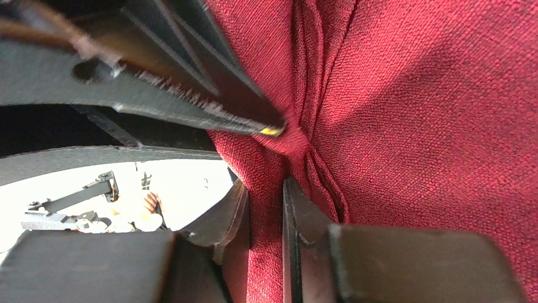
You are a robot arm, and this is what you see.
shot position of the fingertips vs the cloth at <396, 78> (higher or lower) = lower
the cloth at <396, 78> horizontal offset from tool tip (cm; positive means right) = +4.6
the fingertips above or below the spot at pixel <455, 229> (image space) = above
